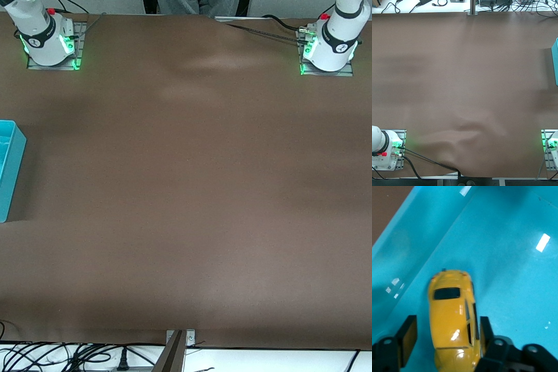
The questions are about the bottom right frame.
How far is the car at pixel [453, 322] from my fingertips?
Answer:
0.5 centimeters
